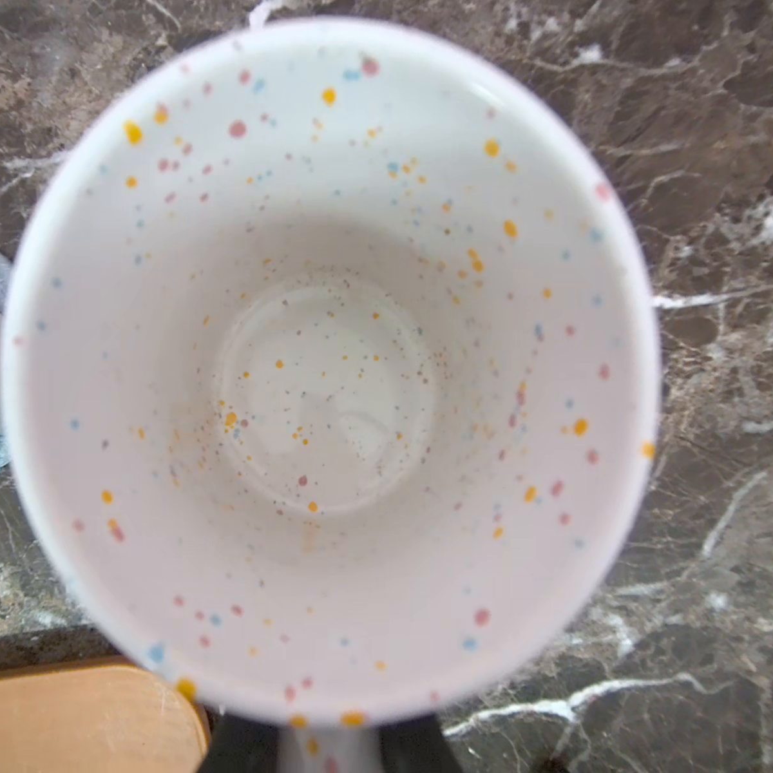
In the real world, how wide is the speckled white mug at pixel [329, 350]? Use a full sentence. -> The width across the speckled white mug at pixel [329, 350] works out to 3.4 inches.
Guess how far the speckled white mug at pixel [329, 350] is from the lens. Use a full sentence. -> Relative to the camera, the speckled white mug at pixel [329, 350] sits at a depth of 5.5 inches.
